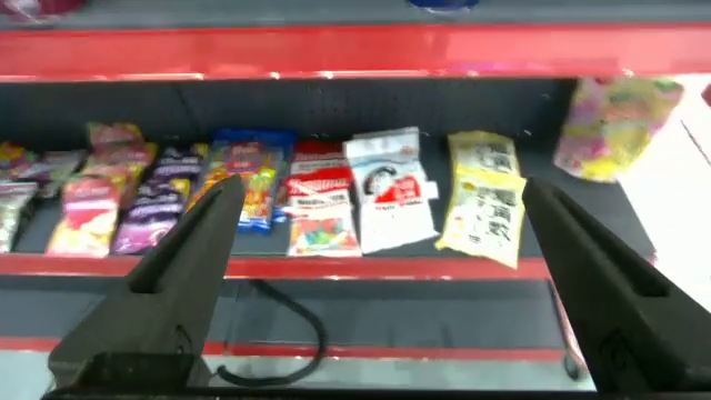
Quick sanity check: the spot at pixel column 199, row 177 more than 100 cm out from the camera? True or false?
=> false
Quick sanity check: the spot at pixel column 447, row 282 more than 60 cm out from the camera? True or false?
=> true
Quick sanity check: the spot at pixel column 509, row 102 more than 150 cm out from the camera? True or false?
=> false
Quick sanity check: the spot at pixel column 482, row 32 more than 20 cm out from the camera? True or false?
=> true
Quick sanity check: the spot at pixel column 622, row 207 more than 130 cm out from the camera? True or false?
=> false
